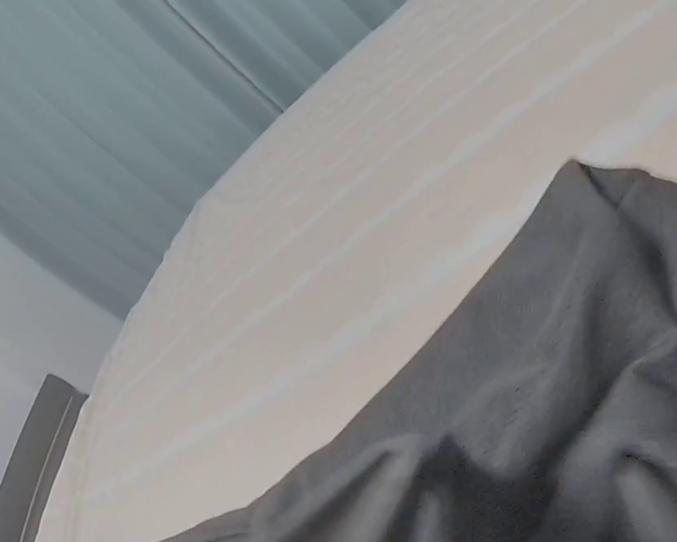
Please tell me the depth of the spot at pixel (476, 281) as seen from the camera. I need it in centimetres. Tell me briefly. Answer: About 15.0 cm.
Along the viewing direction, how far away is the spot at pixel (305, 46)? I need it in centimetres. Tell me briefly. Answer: About 130.3 cm from the camera.
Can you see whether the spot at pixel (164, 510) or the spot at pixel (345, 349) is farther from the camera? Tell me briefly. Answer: the spot at pixel (164, 510)
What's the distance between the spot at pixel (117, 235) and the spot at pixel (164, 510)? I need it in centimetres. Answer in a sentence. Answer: It comes to 195.9 cm.
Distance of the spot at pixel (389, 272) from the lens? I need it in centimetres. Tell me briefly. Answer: Roughly 21.1 cm from the viewpoint.
